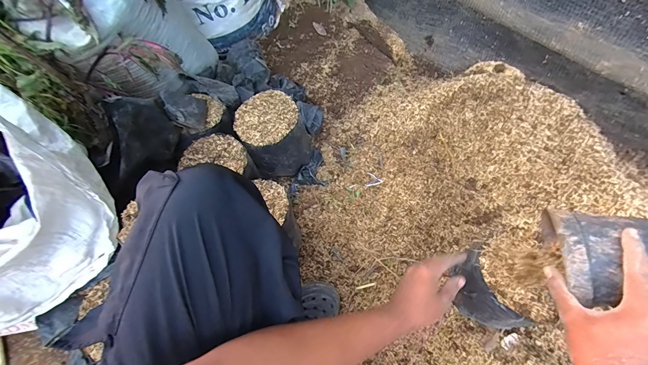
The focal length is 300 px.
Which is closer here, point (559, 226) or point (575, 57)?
point (559, 226)

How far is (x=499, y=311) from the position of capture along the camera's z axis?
48.7 centimetres

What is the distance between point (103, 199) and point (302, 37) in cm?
94.5

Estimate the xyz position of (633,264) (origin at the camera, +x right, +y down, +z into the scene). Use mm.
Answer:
(323, 86, 309)

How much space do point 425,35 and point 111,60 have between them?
36.02 inches

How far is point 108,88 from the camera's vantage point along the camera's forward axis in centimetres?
73.5

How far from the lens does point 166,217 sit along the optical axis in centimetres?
29.7

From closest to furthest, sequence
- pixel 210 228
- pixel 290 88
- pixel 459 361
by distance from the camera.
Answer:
pixel 210 228
pixel 459 361
pixel 290 88

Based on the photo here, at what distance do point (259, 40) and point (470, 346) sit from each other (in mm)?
1182

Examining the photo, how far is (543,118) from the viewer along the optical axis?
77.1 centimetres

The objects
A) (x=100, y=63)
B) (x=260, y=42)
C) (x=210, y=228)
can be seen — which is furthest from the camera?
(x=260, y=42)

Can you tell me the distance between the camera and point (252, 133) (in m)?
0.68

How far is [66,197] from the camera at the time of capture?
54.9 cm

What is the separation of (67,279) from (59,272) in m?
0.02

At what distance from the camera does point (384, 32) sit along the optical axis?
1.11 metres

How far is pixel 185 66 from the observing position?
0.89 meters

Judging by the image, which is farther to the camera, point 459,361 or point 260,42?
point 260,42

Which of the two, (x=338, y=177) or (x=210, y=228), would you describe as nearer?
(x=210, y=228)

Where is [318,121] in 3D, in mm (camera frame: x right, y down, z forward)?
(-17, -179, 863)

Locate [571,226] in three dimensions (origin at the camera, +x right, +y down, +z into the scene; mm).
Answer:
(301, 54, 359)

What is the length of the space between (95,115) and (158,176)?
56.0 cm

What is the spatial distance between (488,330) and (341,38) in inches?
41.69

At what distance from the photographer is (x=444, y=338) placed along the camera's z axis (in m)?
0.57
